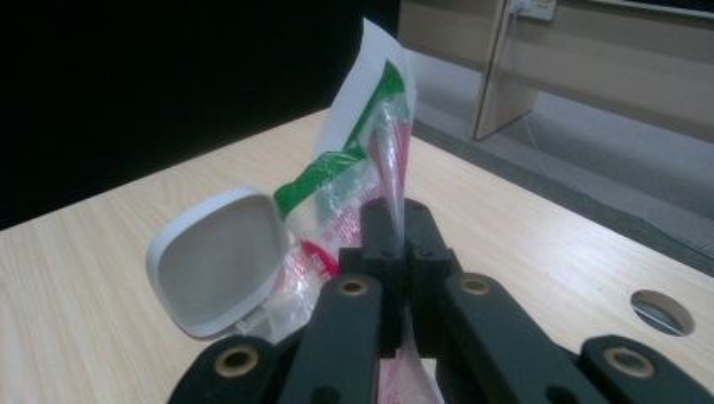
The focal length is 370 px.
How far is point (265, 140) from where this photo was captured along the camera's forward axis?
1.888 ft

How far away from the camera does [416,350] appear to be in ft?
0.256

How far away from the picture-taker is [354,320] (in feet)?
0.200

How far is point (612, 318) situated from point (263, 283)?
31.3cm

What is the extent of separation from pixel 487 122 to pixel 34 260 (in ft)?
5.963

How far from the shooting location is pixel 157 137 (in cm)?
74.6

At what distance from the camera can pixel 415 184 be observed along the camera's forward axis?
491mm

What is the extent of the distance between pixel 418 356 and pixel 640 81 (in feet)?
5.529

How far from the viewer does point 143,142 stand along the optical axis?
0.728 m

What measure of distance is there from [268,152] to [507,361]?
1.729ft

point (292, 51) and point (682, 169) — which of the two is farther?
point (682, 169)

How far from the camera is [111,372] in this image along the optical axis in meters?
0.290

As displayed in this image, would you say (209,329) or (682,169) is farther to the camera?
(682,169)

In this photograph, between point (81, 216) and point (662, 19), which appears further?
point (662, 19)

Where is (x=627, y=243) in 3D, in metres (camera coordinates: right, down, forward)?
(0.302, 0.046, 0.406)

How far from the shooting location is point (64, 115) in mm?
613

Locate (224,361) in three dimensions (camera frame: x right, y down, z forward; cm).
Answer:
(-2.0, 2.4, 5.6)
